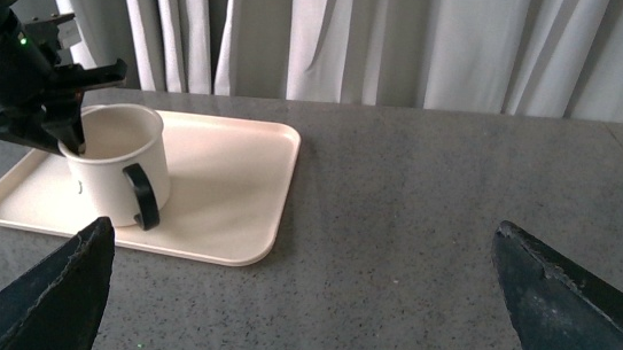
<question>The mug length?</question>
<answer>11.5 cm.</answer>
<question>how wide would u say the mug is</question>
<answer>8.2 cm.</answer>
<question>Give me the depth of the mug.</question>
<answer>39.0 cm.</answer>
